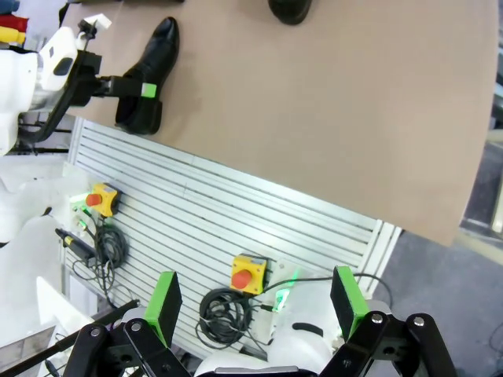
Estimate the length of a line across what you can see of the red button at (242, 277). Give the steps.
Physical span ≈ 4.8 cm
Endpoints: (234, 286), (249, 271)
Span in the image = √((249 - 234)² + (286 - 271)²) = 21 px
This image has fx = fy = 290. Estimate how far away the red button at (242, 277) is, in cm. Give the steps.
Distance = focal length · physical span / span in the image = 290 · 4.8 / 21 = 66.3 cm
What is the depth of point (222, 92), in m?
0.53
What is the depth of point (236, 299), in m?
0.70
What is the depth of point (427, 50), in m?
0.40
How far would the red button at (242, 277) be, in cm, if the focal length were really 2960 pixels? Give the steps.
Distance = focal length · physical span / span in the image = 2960 · 4.8 / 21 = 676.6 cm
